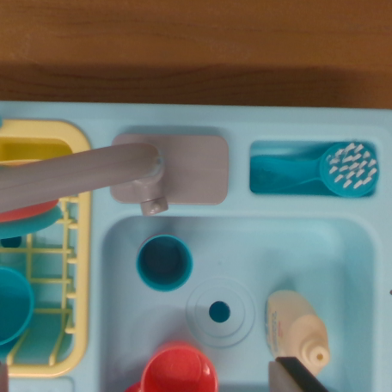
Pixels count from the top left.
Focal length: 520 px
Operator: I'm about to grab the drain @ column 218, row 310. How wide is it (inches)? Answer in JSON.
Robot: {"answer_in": 2.3}
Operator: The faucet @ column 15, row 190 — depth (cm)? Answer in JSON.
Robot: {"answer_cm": 21.4}
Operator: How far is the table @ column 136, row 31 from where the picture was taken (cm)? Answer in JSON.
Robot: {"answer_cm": 48.7}
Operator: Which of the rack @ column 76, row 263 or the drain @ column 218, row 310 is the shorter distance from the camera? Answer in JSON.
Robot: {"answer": "rack"}
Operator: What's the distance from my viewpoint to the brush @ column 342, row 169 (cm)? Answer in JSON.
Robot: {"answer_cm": 37.5}
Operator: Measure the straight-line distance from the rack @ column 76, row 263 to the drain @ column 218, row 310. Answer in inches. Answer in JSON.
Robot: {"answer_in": 5.6}
